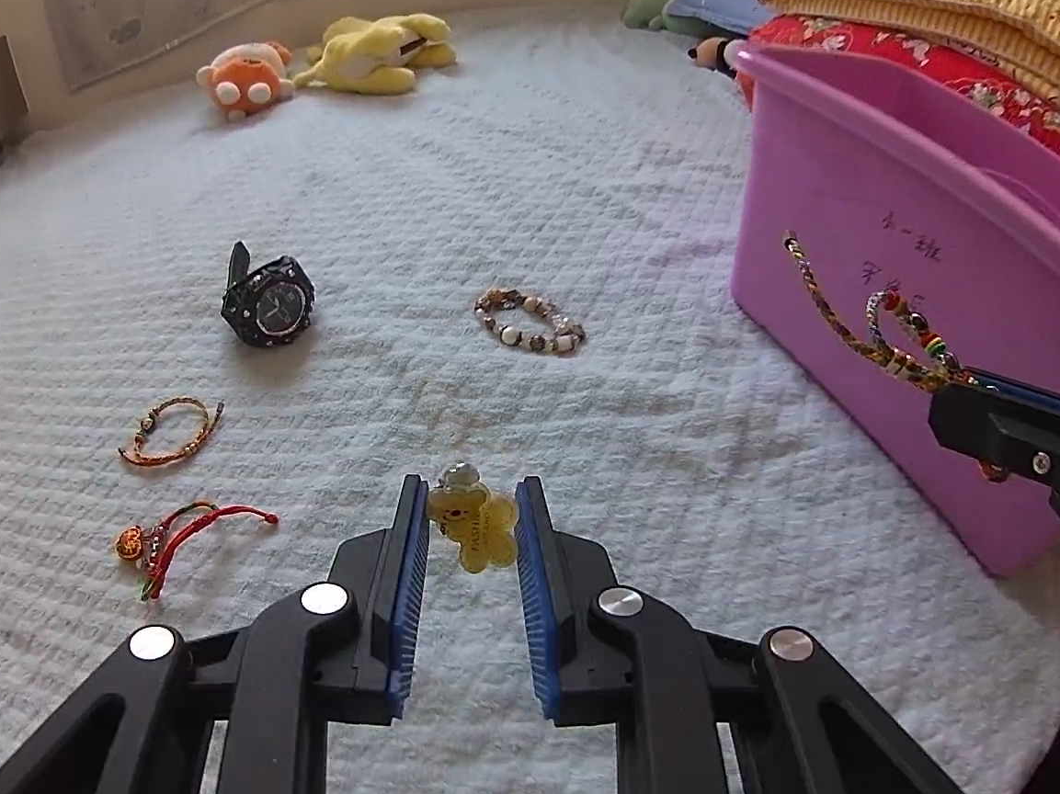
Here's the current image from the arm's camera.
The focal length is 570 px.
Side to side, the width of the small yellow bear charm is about 0.6 inches.
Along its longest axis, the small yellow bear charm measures 1.0 inches.
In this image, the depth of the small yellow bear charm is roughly 4.6 inches.
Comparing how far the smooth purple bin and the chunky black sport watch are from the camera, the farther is the chunky black sport watch.
